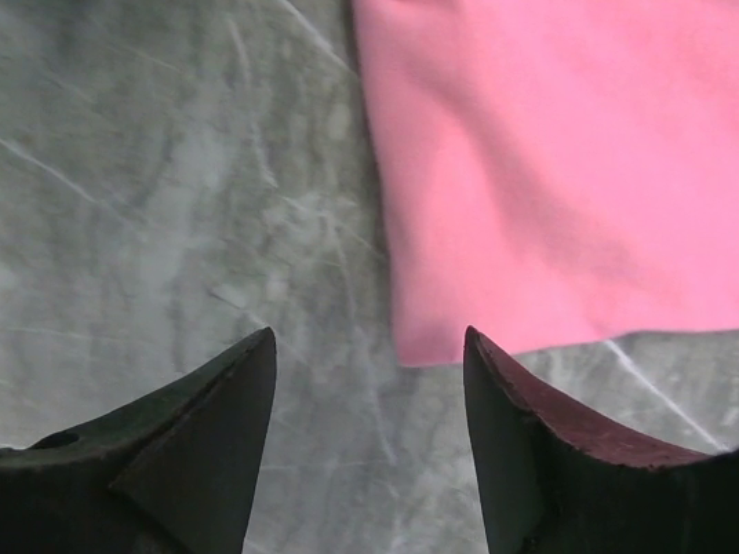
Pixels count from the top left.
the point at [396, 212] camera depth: 16 cm
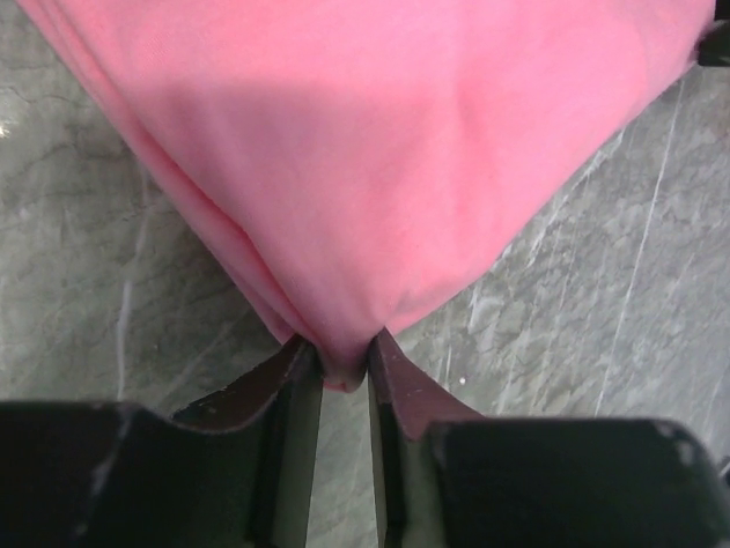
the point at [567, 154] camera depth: 16 cm
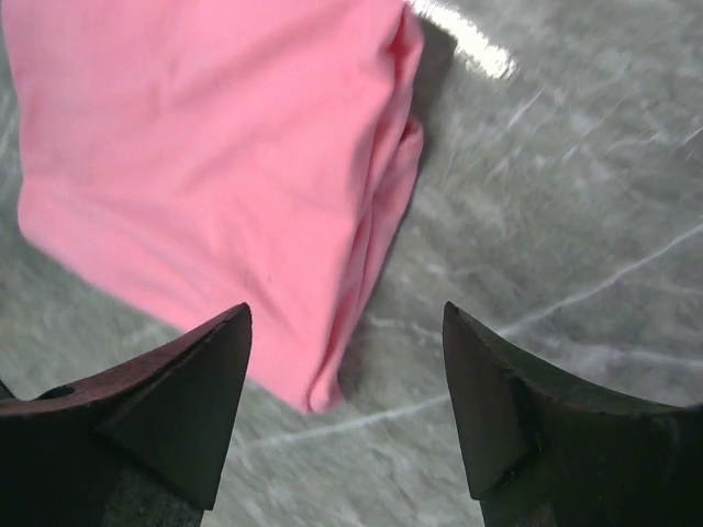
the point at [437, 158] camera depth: 19 cm
